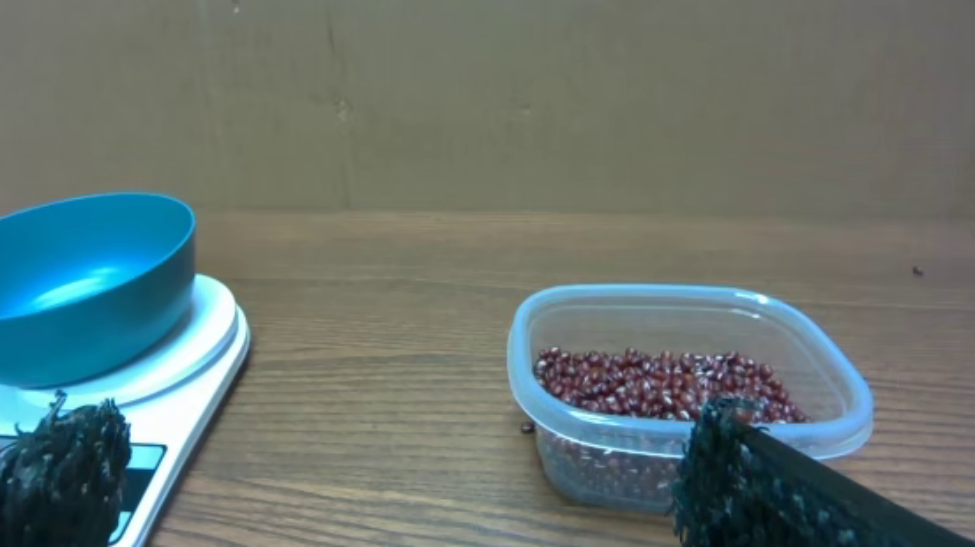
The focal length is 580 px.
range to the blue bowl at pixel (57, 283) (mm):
425
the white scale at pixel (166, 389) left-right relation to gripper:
left
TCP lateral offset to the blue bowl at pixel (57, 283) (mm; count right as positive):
-266
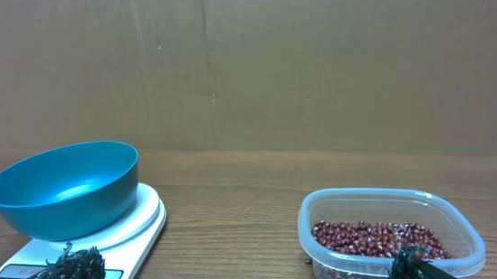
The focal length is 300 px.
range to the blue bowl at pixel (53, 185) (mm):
413
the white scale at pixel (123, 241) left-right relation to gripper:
left
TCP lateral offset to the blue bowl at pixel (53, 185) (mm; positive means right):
-278
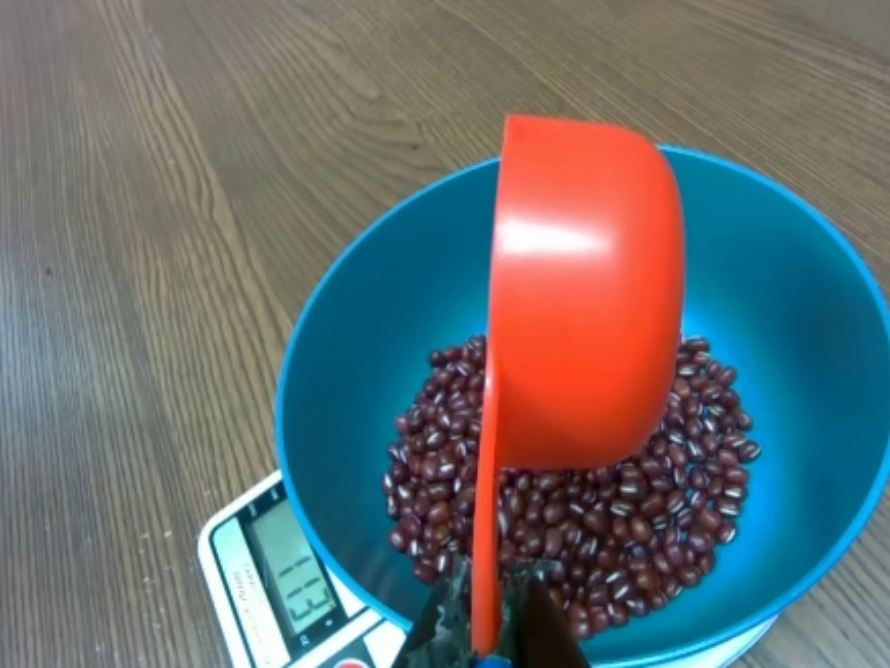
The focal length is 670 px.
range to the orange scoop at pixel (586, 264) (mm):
97
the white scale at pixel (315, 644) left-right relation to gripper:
left
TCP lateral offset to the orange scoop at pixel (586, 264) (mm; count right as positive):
12
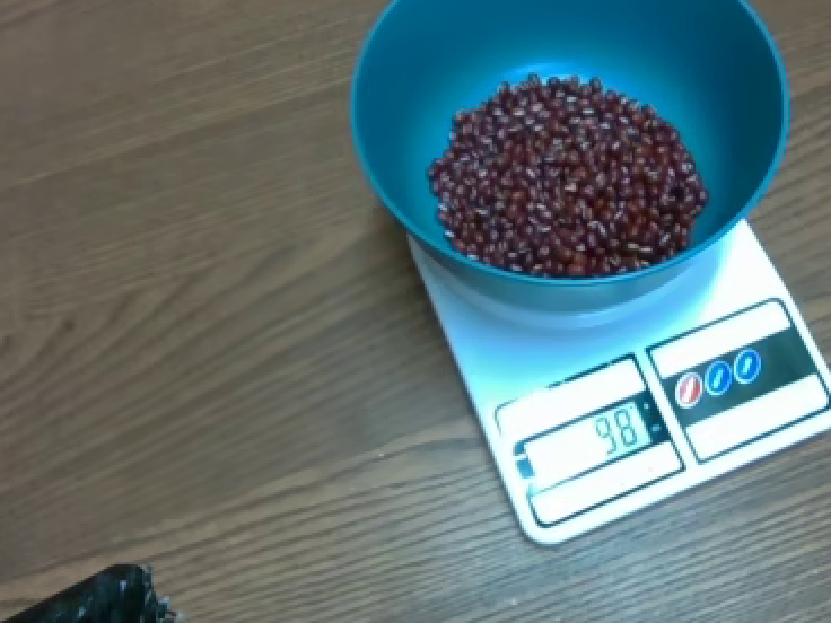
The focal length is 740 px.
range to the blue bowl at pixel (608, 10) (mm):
334
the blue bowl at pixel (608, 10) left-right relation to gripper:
right
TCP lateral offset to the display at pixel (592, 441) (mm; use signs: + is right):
33
